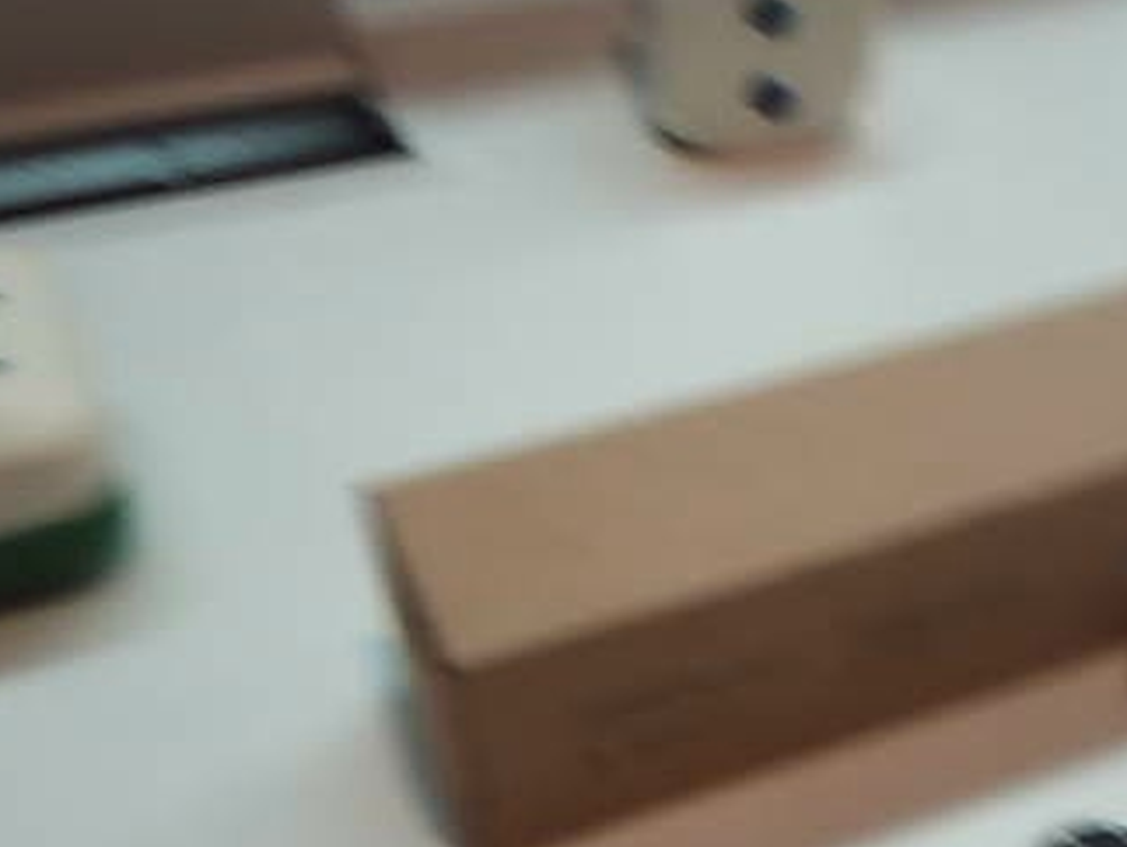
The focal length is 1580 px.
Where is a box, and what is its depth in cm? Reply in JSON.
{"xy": [670, 603], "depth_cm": 34.3}
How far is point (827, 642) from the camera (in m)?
0.372
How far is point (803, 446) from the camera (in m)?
0.381
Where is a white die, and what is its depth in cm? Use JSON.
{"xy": [754, 1], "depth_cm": 56.0}
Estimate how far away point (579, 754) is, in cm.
35.9
